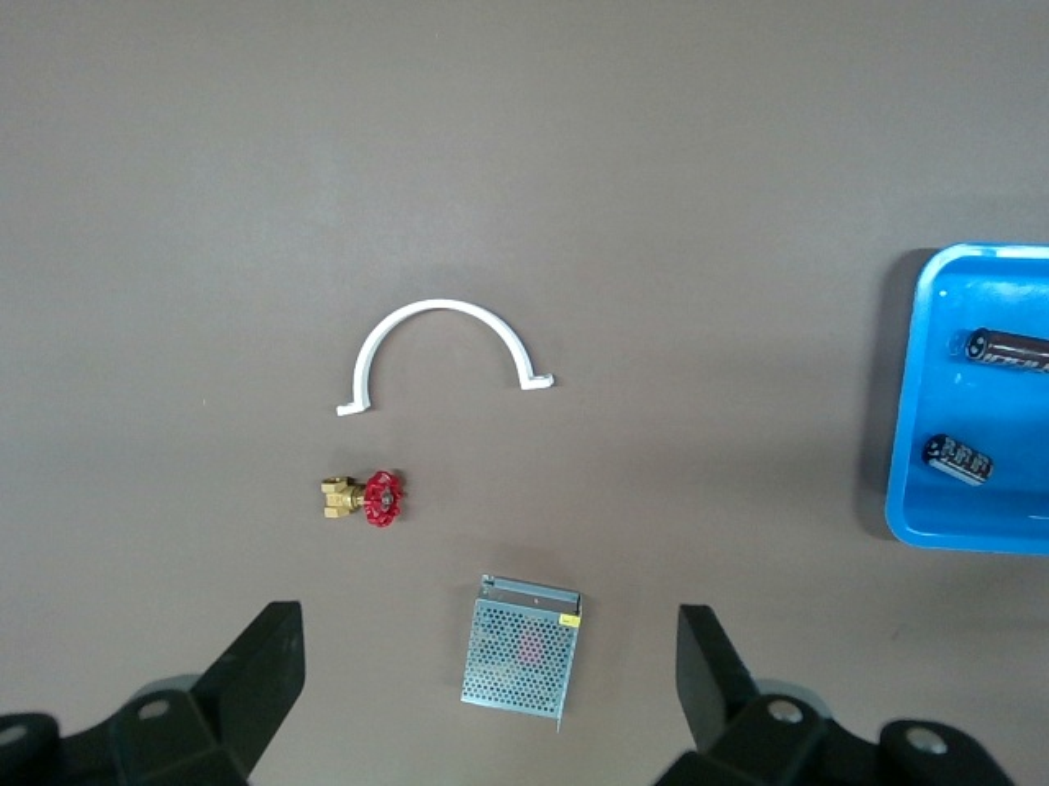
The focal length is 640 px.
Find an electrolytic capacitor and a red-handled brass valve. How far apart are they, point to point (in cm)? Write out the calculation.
Electrolytic capacitor: at (944, 454), depth ≈ 54.5 cm
Red-handled brass valve: at (348, 495), depth ≈ 59.7 cm
Offset across the image ≈ 53.2 cm
Depth offset = 59.7 − 54.5 = 5.2 cm
Total distance = √(offset across the image² + depth offset²) = √(53.2² + 5.2²) = 53.5 cm
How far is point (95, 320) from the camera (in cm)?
61.0
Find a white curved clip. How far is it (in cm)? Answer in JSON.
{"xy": [530, 383], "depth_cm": 56.5}
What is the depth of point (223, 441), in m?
0.62
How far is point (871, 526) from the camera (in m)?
0.59
